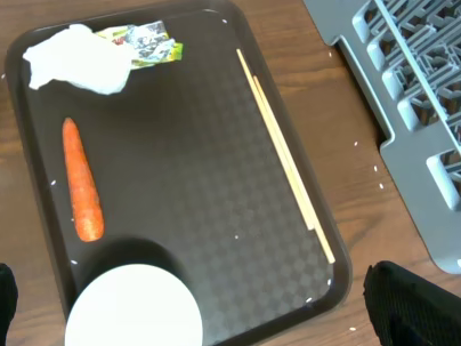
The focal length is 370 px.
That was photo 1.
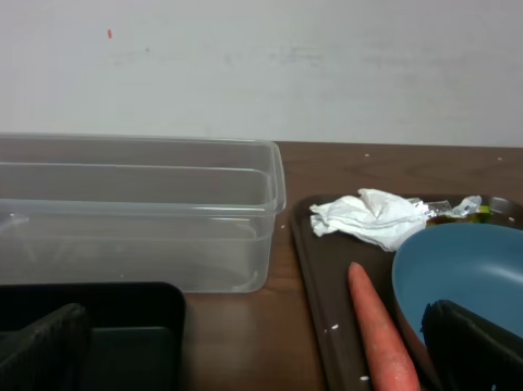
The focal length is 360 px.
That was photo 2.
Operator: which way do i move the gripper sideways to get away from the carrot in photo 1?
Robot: right
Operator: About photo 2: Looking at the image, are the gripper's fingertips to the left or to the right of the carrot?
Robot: left
